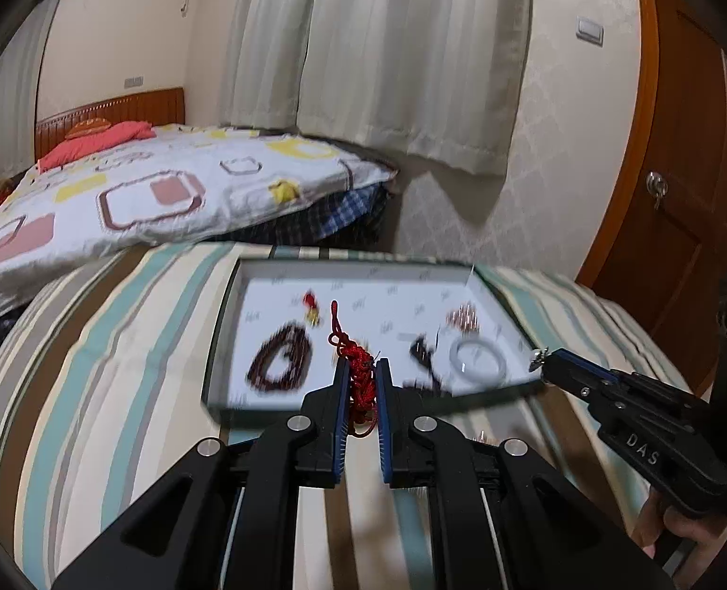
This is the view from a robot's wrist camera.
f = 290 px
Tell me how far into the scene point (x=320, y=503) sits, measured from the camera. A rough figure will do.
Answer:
About 161 mm
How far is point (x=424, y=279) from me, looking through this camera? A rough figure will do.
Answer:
About 401 mm
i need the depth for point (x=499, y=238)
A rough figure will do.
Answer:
About 852 mm
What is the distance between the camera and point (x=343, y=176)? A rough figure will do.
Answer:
About 805 mm
